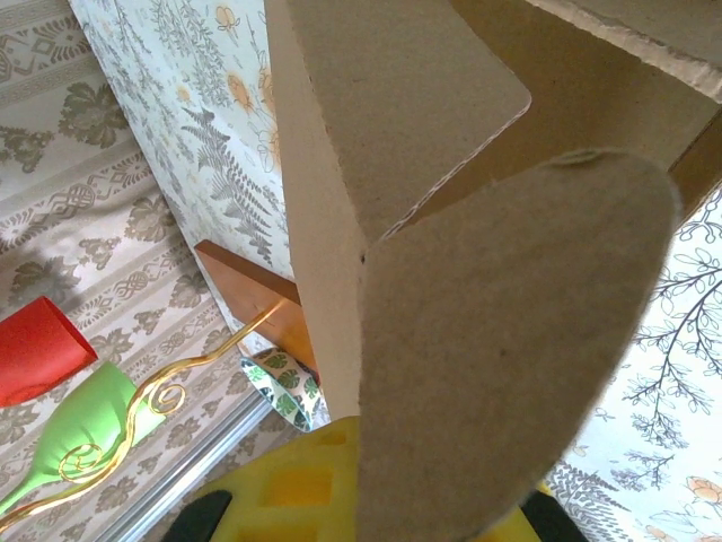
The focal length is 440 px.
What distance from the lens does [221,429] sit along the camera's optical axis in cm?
86.6

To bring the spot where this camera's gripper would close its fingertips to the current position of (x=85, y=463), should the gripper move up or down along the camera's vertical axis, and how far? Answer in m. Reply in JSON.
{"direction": "down", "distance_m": 0.138}

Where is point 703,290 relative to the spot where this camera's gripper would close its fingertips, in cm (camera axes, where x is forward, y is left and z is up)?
(6.4, -12.1, 2.8)

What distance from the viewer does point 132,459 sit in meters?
0.727

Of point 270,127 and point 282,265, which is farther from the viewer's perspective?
point 282,265

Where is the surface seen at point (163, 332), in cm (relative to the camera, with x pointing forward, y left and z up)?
(65.4, 30.0, -9.2)

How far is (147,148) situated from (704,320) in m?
0.493

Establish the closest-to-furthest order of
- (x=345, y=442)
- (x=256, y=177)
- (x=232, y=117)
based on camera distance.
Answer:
(x=345, y=442), (x=232, y=117), (x=256, y=177)

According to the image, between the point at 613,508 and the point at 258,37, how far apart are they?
1.180 ft

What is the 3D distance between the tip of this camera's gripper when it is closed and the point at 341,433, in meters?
0.015

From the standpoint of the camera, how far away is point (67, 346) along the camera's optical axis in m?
0.403

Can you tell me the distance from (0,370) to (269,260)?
0.828ft

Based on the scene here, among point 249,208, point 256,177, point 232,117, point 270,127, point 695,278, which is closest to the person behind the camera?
point 695,278

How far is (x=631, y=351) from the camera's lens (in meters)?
0.196

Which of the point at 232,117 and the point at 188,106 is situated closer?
the point at 232,117

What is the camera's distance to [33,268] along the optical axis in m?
0.469

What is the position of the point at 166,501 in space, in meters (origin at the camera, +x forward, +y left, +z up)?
(0.796, 0.362, -0.422)

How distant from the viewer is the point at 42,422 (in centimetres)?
56.6

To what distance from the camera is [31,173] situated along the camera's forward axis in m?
0.425

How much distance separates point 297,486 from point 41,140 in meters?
0.487

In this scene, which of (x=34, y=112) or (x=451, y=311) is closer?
(x=451, y=311)

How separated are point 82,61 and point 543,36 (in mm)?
445

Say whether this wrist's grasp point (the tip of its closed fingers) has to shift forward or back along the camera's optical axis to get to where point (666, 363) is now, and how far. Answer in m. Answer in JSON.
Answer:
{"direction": "forward", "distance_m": 0.093}

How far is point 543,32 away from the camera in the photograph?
0.446ft

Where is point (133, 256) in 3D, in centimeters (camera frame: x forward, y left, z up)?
(55.5, 29.3, 1.7)

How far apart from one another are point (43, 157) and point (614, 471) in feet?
1.787

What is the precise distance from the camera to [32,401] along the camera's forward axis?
54.1 cm
